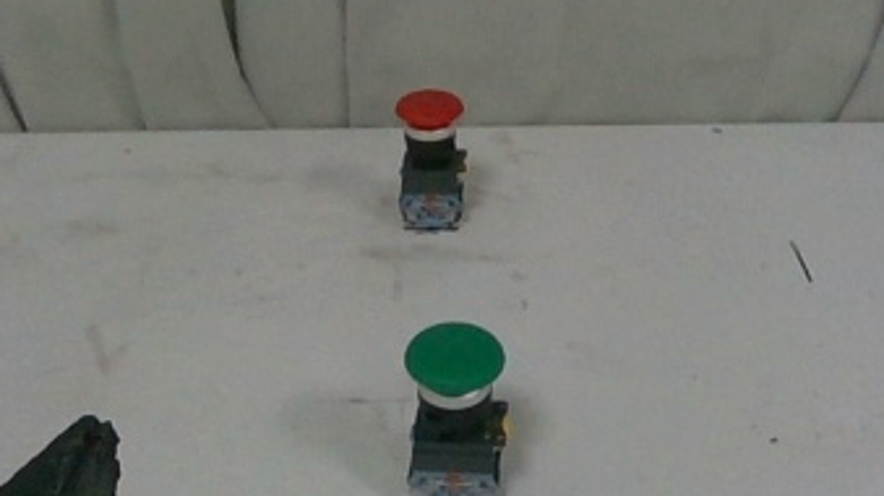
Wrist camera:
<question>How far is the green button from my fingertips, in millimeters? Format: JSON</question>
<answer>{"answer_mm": 299}</answer>
